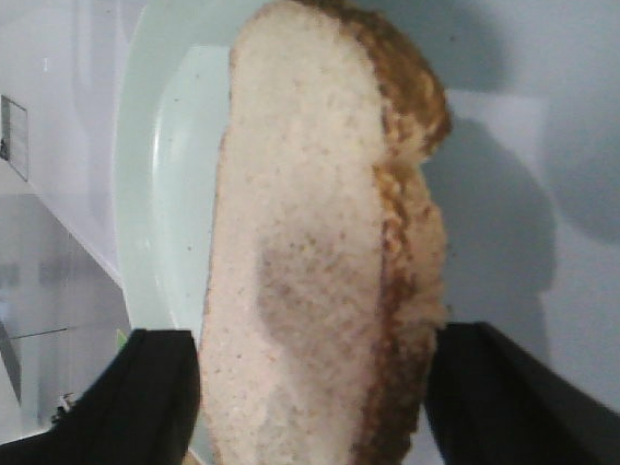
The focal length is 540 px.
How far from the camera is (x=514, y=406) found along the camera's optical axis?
9.2cm

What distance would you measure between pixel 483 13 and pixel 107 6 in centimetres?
26.6

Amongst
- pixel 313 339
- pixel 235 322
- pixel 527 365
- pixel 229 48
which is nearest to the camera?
pixel 527 365

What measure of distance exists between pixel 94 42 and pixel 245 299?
26.1 centimetres

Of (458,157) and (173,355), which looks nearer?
(173,355)

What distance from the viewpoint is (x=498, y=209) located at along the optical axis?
5.02 inches

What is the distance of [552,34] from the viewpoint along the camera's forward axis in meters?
0.117

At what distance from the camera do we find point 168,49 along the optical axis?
0.232 metres

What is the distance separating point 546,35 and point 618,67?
17 mm

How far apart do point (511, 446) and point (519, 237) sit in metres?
0.053

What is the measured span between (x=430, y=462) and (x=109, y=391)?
0.092 meters

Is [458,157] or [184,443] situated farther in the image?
[458,157]

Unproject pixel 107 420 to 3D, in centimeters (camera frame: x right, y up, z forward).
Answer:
(-3.4, -3.1, 9.1)

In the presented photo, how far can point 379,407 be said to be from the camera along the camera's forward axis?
103mm

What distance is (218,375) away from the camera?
0.577 feet

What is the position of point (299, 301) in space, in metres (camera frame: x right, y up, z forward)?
(-0.003, -0.016, 0.128)

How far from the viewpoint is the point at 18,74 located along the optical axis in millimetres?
509

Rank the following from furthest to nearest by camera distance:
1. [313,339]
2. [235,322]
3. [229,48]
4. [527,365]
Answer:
[229,48]
[235,322]
[313,339]
[527,365]

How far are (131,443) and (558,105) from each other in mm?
106

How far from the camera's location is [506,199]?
126 mm

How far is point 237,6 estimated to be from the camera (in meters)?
0.195

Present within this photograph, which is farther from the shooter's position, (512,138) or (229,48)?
(229,48)

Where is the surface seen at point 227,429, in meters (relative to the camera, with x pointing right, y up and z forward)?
(-0.025, -0.059, 0.164)
